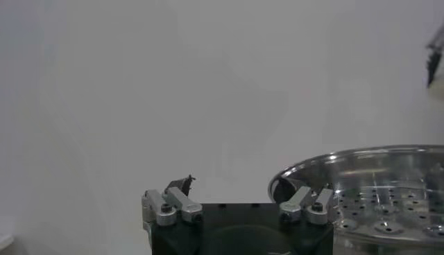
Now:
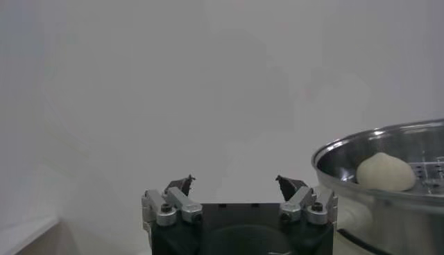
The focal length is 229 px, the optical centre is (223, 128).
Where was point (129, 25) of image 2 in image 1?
[100, 39]
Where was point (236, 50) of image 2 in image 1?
[207, 68]
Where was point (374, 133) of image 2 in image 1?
[329, 157]
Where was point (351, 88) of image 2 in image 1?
[318, 108]
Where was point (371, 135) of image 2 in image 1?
[327, 159]
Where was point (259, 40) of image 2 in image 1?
[230, 59]
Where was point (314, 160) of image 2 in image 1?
[269, 184]
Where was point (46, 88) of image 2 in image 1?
[8, 99]
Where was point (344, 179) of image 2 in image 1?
hidden
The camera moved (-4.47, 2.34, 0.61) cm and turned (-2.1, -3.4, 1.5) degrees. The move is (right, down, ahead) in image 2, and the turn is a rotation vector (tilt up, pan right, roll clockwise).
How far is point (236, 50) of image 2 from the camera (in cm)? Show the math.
Same point in image 1: (207, 68)
Lens distortion: small
Corrected for the turn = (207, 68) rotated by (2.1, 3.4, -1.5) degrees = (219, 59)
Parallax in x = 219 − 236 = -17 px
Pixels from centre = 219 − 223 = -4 px
Depth = (focal length × move right − pixels from centre × move ahead) / parallax = (229 × (-4.47) − (-4) × 0.61) / (-17) = (-1023.63 − (-2.44)) / (-17) = -1021.19 / (-17) = 60.1 cm
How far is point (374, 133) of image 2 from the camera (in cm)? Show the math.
Same point in image 1: (329, 157)
Lens distortion: small
Corrected for the turn = (329, 157) rotated by (2.1, 3.4, -1.5) degrees = (346, 146)
Parallax in x = 346 − 374 = -28 px
Pixels from centre = 346 − 223 = 123 px
Depth = (focal length × move right − pixels from centre × move ahead) / parallax = (229 × (-4.47) − 123 × 0.61) / (-28) = (-1023.63 − 75.03) / (-28) = -1098.66 / (-28) = 39.2 cm
